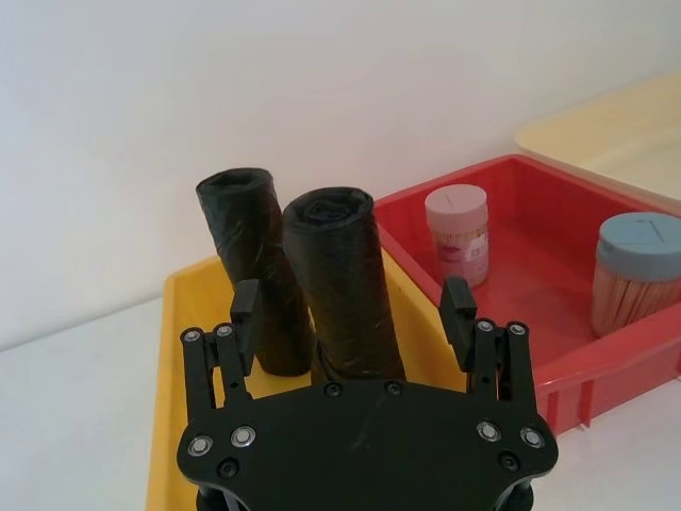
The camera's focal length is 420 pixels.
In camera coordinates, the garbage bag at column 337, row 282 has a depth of 19.8 cm.
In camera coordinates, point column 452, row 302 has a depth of 16.3 cm.
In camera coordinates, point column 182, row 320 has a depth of 33.5 cm.
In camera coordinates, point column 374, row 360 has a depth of 22.7 cm.
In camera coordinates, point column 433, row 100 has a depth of 47.1 cm.
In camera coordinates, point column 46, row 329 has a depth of 42.0 cm.
